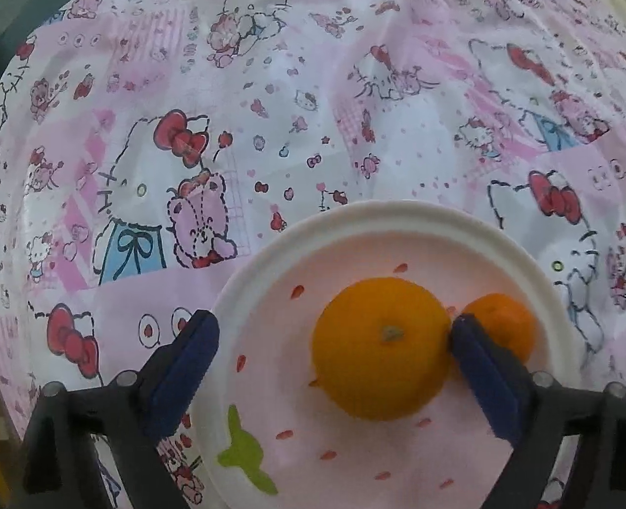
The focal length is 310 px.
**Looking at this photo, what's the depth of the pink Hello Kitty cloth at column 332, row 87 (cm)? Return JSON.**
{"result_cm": 19.6}

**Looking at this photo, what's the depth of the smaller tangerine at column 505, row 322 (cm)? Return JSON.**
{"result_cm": 11.9}

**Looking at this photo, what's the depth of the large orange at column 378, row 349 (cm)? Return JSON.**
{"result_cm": 10.5}

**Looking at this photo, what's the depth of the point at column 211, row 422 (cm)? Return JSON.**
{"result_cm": 12.5}

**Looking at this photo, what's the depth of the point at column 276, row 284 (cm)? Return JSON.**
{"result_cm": 15.4}

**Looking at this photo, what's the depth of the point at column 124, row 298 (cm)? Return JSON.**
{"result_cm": 15.4}

